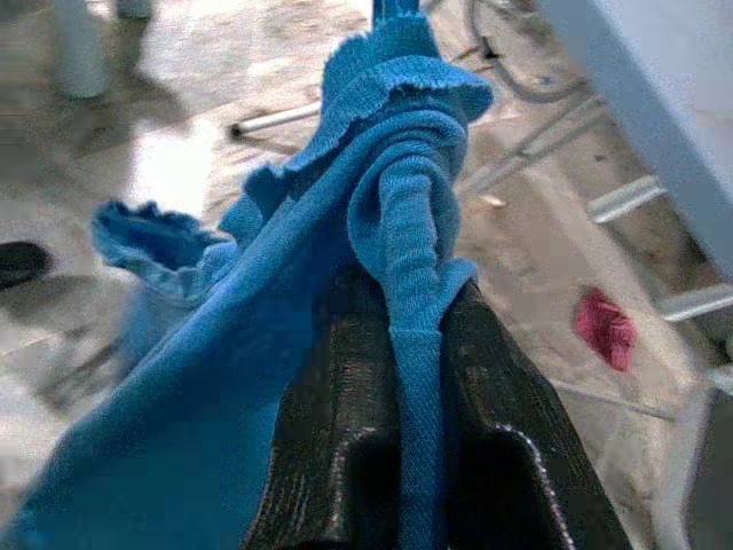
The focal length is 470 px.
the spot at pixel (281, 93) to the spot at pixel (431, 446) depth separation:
0.979 metres
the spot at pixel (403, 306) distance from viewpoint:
0.068 metres
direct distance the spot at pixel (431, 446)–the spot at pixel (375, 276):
0.028 metres
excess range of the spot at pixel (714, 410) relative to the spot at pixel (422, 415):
0.745 metres
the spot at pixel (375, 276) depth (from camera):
0.077 metres
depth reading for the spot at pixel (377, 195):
0.081 metres
